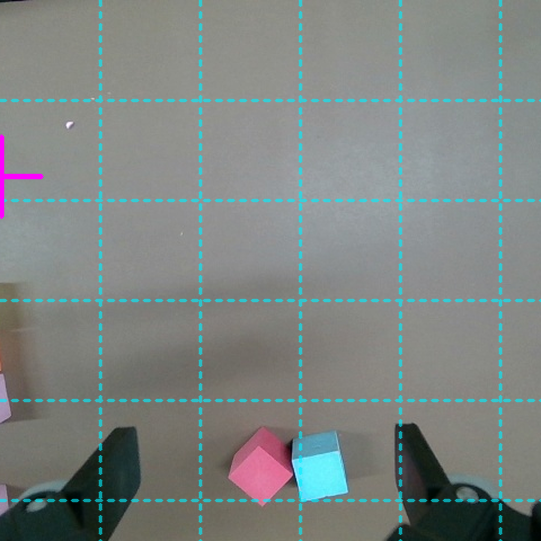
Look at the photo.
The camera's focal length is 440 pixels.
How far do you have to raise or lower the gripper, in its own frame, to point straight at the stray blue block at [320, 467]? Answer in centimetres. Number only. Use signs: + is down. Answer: 23.3
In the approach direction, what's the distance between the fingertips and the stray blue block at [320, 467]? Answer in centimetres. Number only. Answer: 36.5
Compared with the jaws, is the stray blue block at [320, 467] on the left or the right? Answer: right
